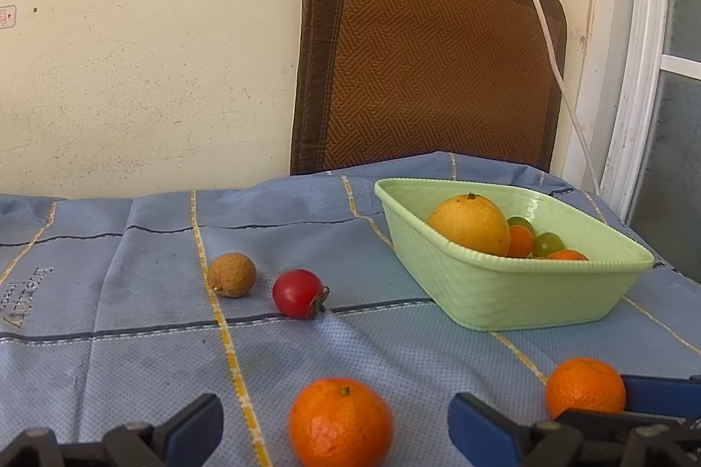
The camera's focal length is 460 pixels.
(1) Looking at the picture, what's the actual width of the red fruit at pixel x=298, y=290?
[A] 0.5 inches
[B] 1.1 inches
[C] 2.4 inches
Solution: B
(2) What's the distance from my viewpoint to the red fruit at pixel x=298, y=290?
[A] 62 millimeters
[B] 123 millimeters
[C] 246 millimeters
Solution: C
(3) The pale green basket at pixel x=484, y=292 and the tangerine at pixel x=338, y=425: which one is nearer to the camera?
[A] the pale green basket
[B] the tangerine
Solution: B
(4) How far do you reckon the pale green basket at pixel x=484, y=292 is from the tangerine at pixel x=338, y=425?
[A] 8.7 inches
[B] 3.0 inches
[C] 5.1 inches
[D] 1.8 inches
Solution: C
